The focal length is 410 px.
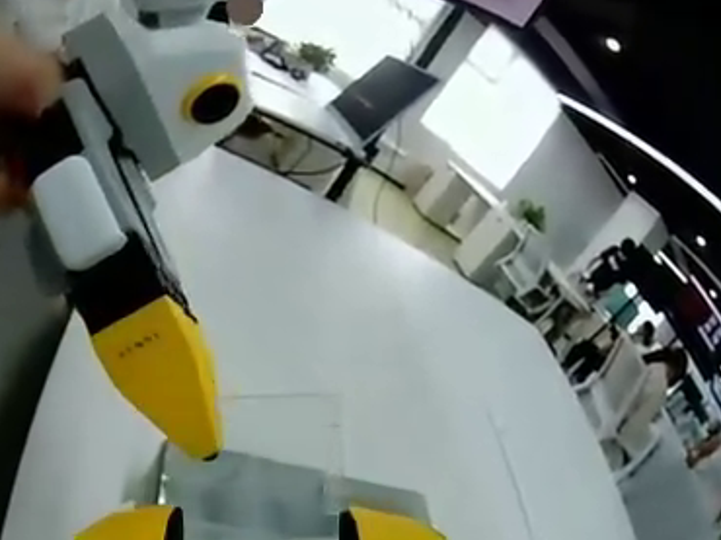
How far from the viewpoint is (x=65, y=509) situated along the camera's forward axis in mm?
161

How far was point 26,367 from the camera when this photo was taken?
213 mm

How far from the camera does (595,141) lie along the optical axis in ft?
16.72

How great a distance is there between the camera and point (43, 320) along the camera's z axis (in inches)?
9.35

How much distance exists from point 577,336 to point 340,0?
14.278 ft

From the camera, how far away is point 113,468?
0.669 ft

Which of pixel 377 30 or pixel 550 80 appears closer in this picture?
pixel 377 30

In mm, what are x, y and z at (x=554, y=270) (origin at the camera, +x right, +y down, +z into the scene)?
(1805, -53, 3519)

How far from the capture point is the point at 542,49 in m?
4.63

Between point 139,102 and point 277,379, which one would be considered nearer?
point 139,102

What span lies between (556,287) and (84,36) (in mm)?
3975

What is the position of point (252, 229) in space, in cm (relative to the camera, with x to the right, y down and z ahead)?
(-14.7, -5.8, 55.5)

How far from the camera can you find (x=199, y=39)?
132 millimetres

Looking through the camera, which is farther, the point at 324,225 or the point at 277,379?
the point at 324,225

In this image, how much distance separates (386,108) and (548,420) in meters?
0.74

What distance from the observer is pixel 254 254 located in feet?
1.67

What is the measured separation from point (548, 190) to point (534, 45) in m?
2.02
